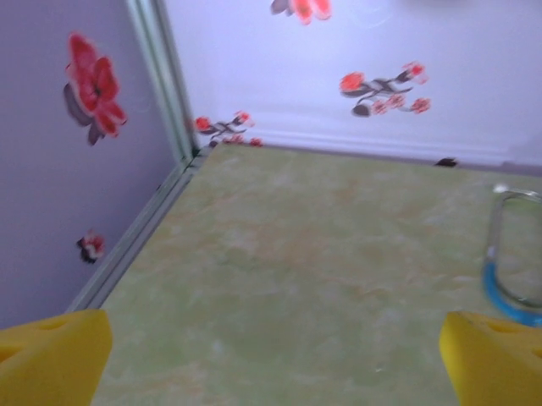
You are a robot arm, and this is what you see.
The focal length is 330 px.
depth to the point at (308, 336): 30 cm
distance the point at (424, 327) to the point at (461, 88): 29 cm
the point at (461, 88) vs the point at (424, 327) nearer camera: the point at (424, 327)
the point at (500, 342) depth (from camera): 7 cm
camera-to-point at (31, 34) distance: 31 cm
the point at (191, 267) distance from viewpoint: 36 cm
